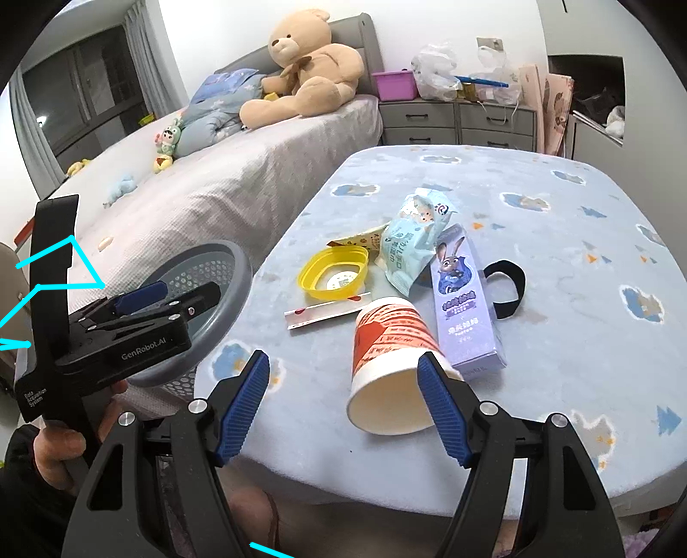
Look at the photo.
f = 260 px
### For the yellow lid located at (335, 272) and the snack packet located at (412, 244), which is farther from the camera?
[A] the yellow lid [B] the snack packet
[A]

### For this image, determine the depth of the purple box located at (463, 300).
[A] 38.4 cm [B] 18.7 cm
[B]

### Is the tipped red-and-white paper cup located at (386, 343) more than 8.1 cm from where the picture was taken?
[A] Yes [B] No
[A]

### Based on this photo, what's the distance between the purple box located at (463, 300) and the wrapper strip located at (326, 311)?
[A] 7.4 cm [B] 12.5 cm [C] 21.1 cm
[B]

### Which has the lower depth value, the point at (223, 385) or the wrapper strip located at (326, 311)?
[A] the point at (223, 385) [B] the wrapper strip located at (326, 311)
[A]

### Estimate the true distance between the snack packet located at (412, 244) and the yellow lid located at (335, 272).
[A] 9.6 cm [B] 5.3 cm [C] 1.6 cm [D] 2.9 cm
[A]

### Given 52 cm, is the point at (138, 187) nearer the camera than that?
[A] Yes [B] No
[B]

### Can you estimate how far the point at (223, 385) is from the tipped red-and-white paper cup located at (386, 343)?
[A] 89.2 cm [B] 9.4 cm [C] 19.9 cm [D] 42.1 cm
[B]

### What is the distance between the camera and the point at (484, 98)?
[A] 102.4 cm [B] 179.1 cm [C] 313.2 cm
[A]

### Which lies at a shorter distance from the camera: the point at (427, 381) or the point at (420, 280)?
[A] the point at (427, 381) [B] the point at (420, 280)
[A]

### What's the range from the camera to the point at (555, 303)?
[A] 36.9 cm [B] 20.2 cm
[B]

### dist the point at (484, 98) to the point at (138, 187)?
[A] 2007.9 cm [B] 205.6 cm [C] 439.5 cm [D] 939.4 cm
[B]

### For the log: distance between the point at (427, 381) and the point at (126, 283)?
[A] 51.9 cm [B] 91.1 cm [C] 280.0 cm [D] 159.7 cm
[A]

